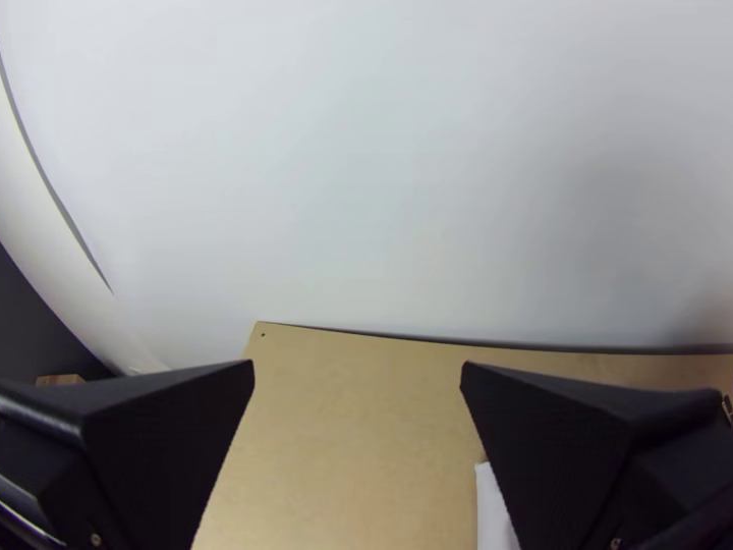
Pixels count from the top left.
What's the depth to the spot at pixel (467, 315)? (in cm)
53.4 cm
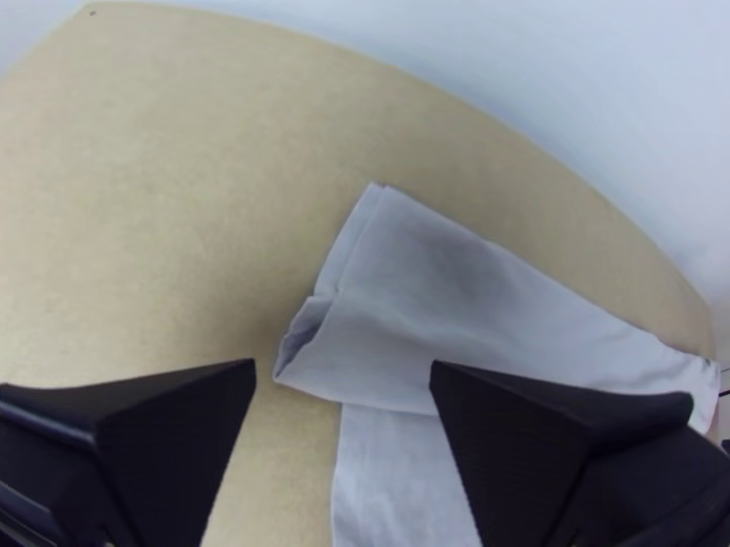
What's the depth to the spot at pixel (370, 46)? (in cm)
26.7 cm
